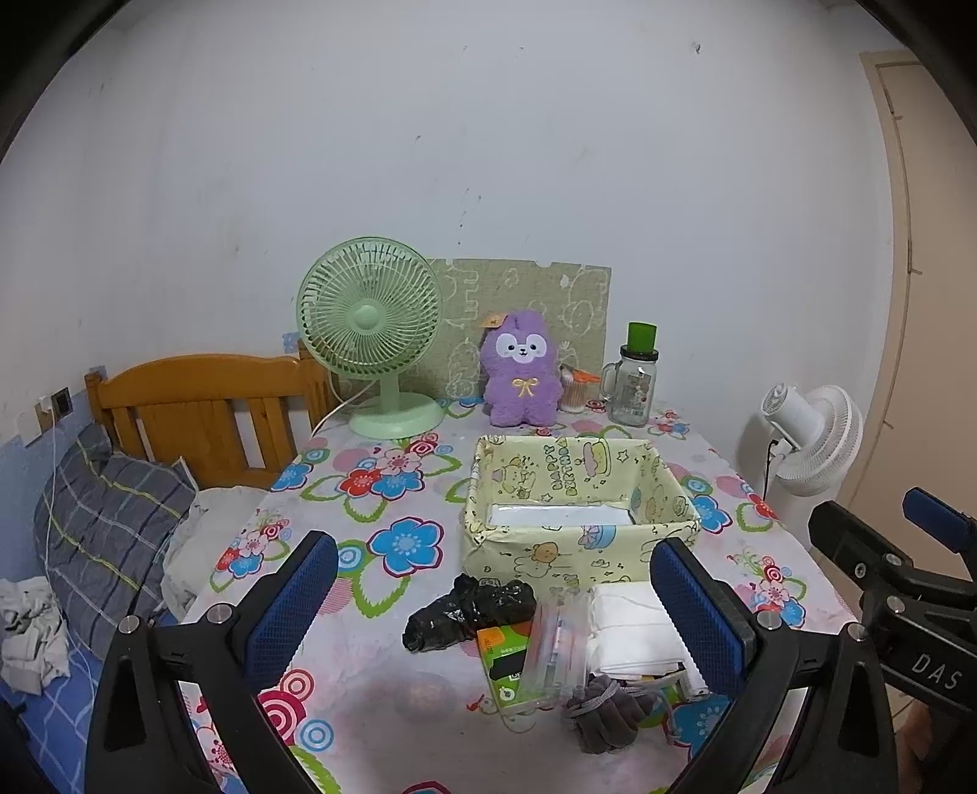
Should someone behind the camera, looking the same way, grab the green lid with their left or right hand to avoid reaching across their body?
=> Right
Scanning the image like a line of English text, which would you come to first, the white floor fan at (813, 440) or the green lid?
=> The green lid
